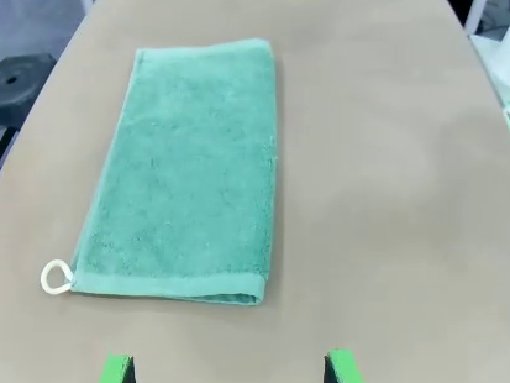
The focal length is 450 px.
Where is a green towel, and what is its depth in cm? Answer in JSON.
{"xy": [177, 227], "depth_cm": 40.2}
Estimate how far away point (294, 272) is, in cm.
37.9
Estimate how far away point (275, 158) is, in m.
0.439
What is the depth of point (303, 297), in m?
0.368
